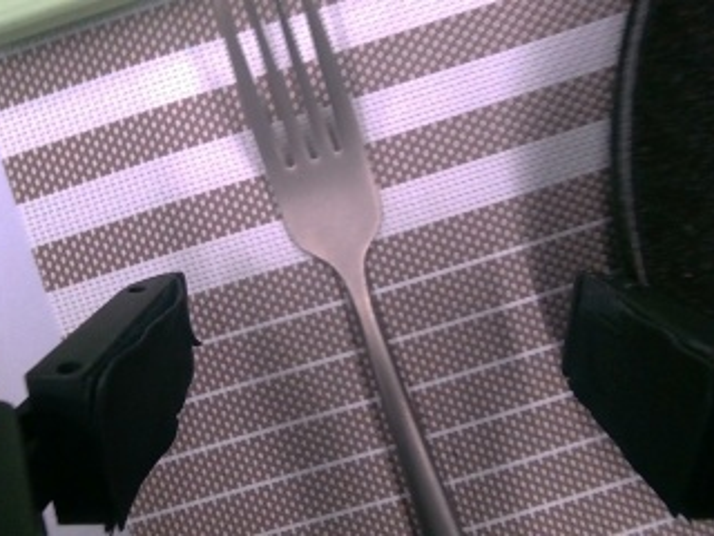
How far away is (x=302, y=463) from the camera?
0.121 metres

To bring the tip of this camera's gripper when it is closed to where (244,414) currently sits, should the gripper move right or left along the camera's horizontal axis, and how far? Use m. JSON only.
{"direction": "left", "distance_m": 0.032}

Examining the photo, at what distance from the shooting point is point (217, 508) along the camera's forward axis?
121 millimetres

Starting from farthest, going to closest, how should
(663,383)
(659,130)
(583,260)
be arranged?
(583,260) > (659,130) > (663,383)

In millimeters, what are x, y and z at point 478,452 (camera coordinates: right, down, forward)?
(30, 46, 123)

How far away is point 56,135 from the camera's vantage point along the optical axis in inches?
4.44

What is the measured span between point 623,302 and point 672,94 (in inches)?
1.89

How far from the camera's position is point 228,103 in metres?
0.114

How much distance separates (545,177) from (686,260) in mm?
34

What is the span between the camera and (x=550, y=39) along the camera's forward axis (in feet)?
0.385

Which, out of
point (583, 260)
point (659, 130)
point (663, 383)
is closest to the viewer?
point (663, 383)

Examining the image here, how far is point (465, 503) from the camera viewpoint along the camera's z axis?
0.124 meters

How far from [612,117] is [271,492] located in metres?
0.115

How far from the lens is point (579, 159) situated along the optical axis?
11.9cm

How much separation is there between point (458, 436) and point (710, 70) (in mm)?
97

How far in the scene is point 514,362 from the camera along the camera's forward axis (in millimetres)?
121

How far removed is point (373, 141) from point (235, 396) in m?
0.071

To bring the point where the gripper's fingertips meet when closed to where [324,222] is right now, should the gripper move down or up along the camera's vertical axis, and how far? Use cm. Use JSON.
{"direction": "up", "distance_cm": 2.0}

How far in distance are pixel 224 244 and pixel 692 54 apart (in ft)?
0.352

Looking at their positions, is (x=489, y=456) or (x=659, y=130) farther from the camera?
(x=489, y=456)

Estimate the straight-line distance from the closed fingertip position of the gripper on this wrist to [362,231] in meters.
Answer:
0.018

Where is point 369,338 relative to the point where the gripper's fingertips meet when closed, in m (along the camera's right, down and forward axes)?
(-0.001, 0.009, 0.006)

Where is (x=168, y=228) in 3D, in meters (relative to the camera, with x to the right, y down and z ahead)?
(-0.046, -0.009, 0.116)

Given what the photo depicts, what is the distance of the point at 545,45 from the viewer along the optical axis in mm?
117

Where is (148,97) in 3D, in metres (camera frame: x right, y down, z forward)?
(-0.050, -0.041, 0.113)

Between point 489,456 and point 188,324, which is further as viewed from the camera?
point 489,456

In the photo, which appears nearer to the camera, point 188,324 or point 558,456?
point 188,324
